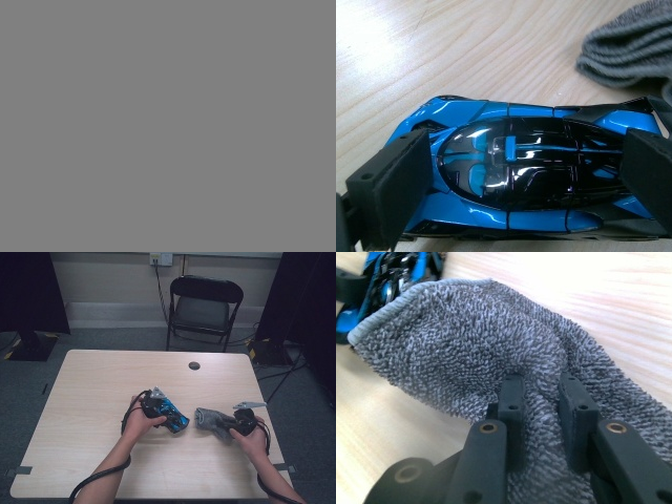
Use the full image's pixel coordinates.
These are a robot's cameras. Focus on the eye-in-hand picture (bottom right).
**What's the distance to the folded grey cloth at <506, 362> from the camera position?**
9.1 cm

**Which is at a greater distance from the camera, point <664, 340> or point <452, 356>?**
point <664, 340>

**From where this photo was taken, how far away is point <459, 413>?**
9.8 cm

**I'm trying to figure out if point <580, 473> or point <598, 288> is closer to the camera. Which?**
point <580, 473>

**Out of point <422, 414> and point <399, 379>, which one is the farther away?**
point <422, 414>

**how far the folded grey cloth at <506, 362> from point <452, 356>**
2.1 cm

